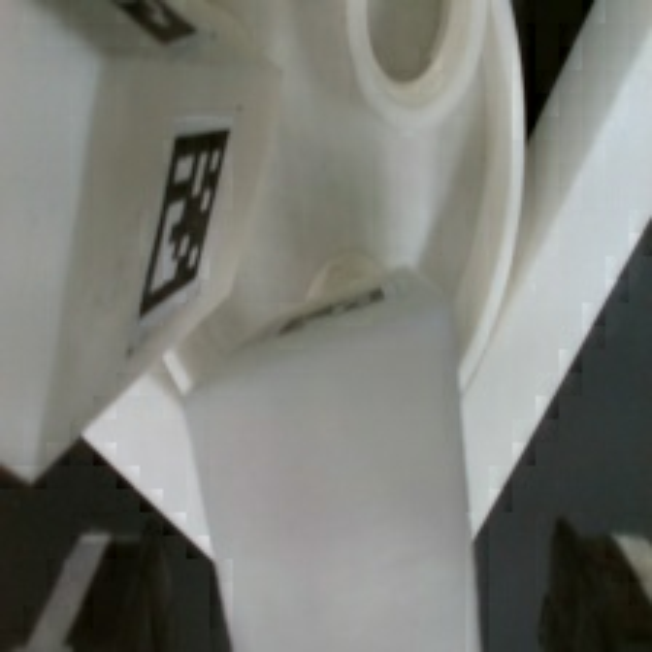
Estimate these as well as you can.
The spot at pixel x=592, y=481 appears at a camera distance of 16.6 cm.
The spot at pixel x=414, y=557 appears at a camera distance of 6.2 cm.
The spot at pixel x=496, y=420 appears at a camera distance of 12.7 cm.
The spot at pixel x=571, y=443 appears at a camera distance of 16.3 cm.
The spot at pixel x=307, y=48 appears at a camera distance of 12.8 cm.
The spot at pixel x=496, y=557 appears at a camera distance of 17.3 cm.
